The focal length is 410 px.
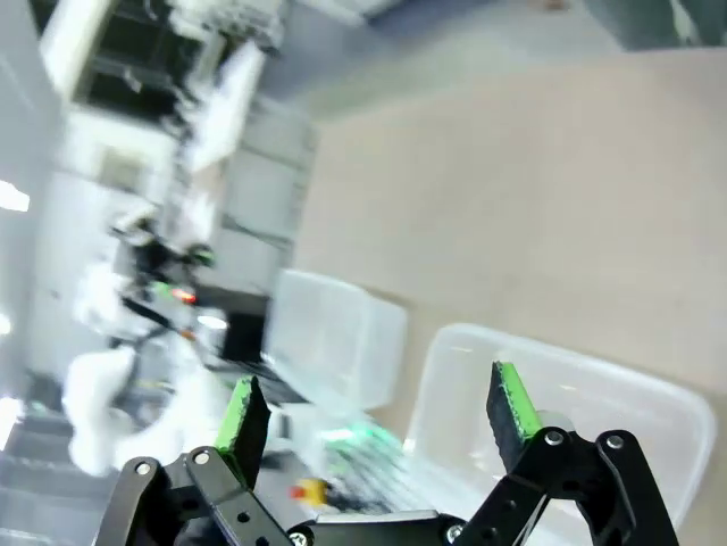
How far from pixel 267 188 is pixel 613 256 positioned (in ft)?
9.950

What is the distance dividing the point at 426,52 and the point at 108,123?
410.5 centimetres

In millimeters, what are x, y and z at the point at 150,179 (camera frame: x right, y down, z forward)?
(-2677, -1275, 4600)

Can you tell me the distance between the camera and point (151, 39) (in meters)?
3.797

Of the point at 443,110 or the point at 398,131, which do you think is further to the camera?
the point at 398,131

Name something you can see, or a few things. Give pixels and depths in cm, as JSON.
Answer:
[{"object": "basket", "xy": [568, 381], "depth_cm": 42.8}]

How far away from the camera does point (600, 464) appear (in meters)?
0.092

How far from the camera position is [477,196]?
588 millimetres

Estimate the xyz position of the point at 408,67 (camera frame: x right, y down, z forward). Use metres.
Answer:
(0.251, -1.205, 2.119)

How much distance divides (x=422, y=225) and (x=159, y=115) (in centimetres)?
488.9

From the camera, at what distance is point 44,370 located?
12.717ft

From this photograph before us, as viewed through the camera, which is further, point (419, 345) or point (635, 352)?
point (419, 345)

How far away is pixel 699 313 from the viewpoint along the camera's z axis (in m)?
0.312

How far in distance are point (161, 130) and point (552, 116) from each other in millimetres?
5097

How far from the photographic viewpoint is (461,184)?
0.619 m

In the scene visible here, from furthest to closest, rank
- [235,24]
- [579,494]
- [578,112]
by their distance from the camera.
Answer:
[235,24]
[578,112]
[579,494]

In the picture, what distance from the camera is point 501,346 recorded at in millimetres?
509

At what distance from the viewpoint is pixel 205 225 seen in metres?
1.965
